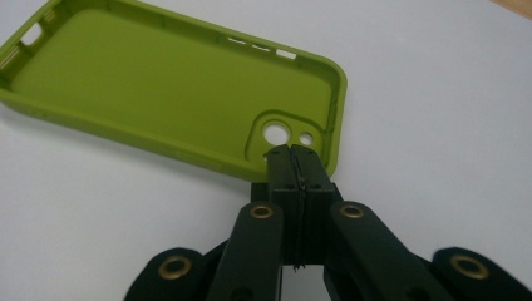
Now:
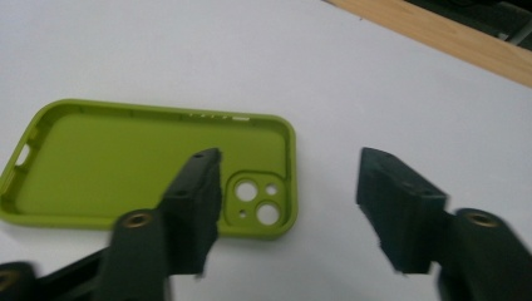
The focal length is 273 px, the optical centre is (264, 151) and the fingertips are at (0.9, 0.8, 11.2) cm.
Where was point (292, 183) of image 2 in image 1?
[334, 138]
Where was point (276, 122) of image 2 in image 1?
[328, 67]
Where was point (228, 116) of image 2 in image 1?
[272, 47]
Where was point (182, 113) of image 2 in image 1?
[220, 33]
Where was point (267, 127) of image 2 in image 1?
[314, 71]
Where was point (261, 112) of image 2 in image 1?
[311, 51]
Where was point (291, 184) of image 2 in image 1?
[332, 139]
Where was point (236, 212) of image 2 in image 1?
[260, 154]
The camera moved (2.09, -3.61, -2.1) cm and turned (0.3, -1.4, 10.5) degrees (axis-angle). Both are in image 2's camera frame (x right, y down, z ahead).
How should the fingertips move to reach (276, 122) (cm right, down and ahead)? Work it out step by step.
Same point in image 1: (328, 67)
Lens distortion: small
Without the rotation = (328, 67) rotated by (-0.3, 1.4, -10.5) degrees = (319, 57)
Disparity in y = 57 − 122 = -65 px
Pixels from centre = 57 − 151 = -94 px
Depth = (focal length × move down − pixels from centre × move ahead) ÷ disparity = (273 × (-3.61) − (-94) × (-2.1)) ÷ (-65) = (-985.53 − 197.4) ÷ (-65) = -1182.93 ÷ (-65) = 18.2 cm
Right of the camera = (x − centre x) × depth ÷ focal length = (276 − 264) × 18.2 ÷ 273 = 0.8 cm
Down from the camera = (y − centre y) × depth ÷ focal length = (122 − 151) × 18.2 ÷ 273 = -1.9 cm
From the fingertips = (right, down, depth) − fingertips = (0.8, -1.9, 18.2) − (0.9, 0.8, 11.2) = (-0.1, -2.7, 7.0) cm
Between the fingers? no
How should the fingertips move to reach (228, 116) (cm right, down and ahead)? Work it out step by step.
Same point in image 1: (272, 47)
Lens distortion: small
Without the rotation = (272, 47) rotated by (-0.3, 1.4, -10.5) degrees = (260, 48)
Disparity in y = 48 − 116 = -68 px
Pixels from centre = 48 − 151 = -103 px
Depth = (focal length × move down − pixels from centre × move ahead) ÷ disparity = (273 × (-3.61) − (-103) × (-2.1)) ÷ (-68) = (-985.53 − 216.3) ÷ (-68) = -1201.83 ÷ (-68) = 17.7 cm
Right of the camera = (x − centre x) × depth ÷ focal length = (228 − 264) × 17.7 ÷ 273 = -2.3 cm
Down from the camera = (y − centre y) × depth ÷ focal length = (116 − 151) × 17.7 ÷ 273 = -2.3 cm
From the fingertips = (right, down, depth) − fingertips = (-2.3, -2.3, 17.7) − (0.9, 0.8, 11.2) = (-3.2, -3.1, 6.5) cm
Between the fingers? no
